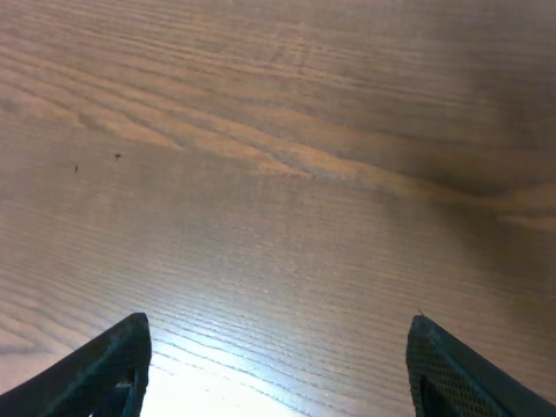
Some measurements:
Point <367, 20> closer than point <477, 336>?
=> no
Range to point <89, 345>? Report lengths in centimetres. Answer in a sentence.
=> Measured from the camera, point <89, 345> is 7.4 centimeters away.
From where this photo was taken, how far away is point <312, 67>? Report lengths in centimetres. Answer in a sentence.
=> In camera coordinates, point <312, 67> has a depth of 30.9 centimeters.
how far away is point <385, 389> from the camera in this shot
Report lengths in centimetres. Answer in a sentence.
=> In camera coordinates, point <385, 389> has a depth of 25.9 centimeters.
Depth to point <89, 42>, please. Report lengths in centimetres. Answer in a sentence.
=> Point <89, 42> appears at a camera distance of 33.9 centimeters.
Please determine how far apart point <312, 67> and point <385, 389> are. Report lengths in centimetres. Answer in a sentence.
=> The distance from point <312, 67> to point <385, 389> is 25.1 centimeters.
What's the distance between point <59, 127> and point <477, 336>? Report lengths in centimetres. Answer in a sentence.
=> The estimated distance from point <477, 336> to point <59, 127> is 37.2 centimeters.
